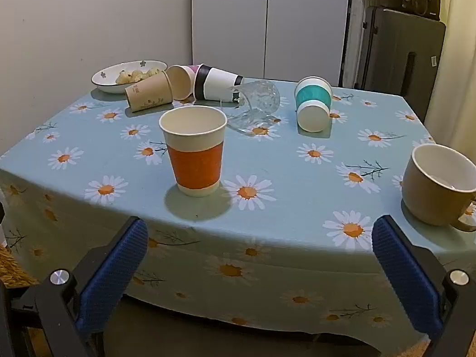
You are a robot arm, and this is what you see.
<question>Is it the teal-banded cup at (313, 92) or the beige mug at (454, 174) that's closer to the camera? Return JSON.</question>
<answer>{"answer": "beige mug"}</answer>
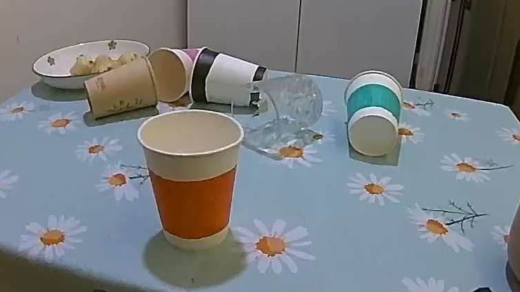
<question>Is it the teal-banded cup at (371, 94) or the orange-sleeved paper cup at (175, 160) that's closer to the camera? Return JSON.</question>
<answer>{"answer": "orange-sleeved paper cup"}</answer>
